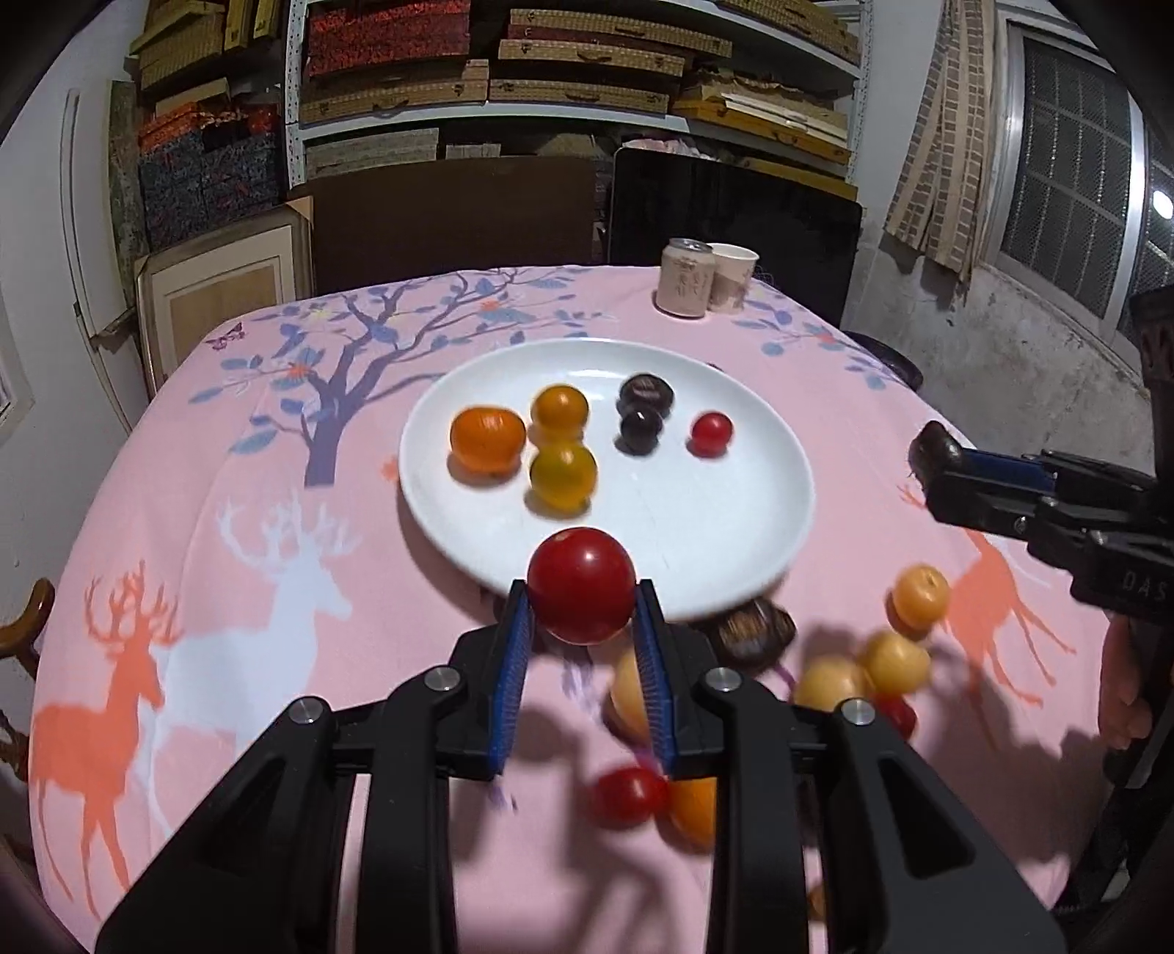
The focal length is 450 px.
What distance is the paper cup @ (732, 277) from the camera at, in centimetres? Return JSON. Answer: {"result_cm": 50.5}
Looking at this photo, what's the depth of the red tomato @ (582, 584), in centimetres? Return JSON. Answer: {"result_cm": 10.7}
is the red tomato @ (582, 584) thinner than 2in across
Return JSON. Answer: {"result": true}
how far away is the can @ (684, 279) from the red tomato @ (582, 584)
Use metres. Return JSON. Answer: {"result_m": 0.476}
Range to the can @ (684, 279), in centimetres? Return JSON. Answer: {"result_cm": 48.4}
